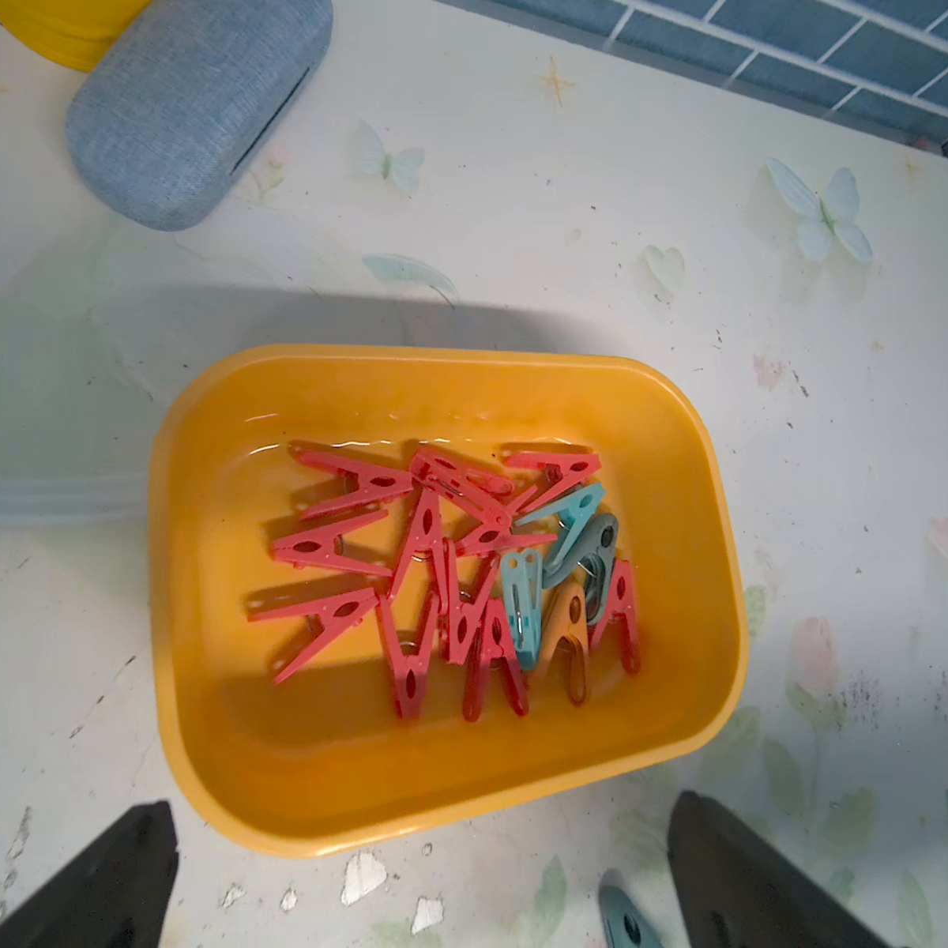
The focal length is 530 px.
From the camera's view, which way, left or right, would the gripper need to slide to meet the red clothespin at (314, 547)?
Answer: Left
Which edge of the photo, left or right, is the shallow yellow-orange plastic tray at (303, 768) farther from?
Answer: Right
